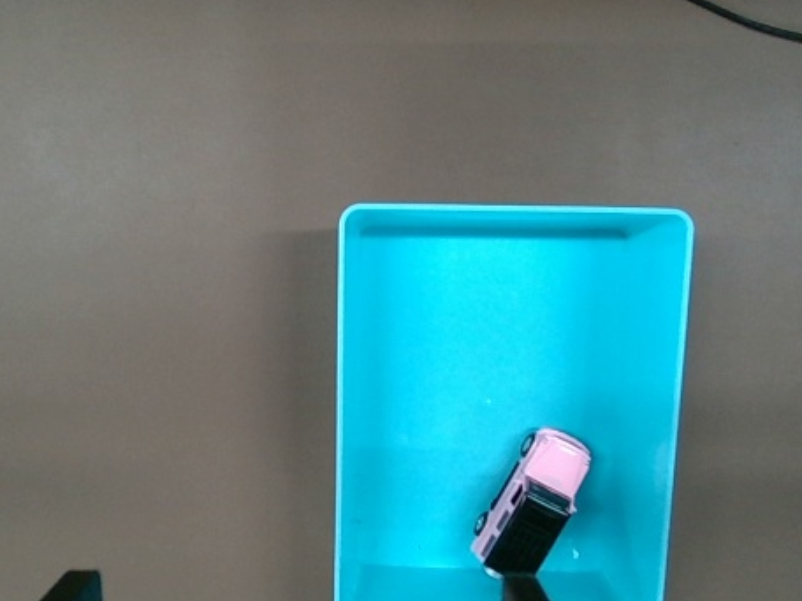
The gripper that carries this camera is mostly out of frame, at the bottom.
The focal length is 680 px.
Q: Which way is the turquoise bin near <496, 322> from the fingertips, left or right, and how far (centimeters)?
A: 13.4 cm to the right.
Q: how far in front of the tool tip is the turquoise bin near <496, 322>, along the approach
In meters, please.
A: 0.412 m.
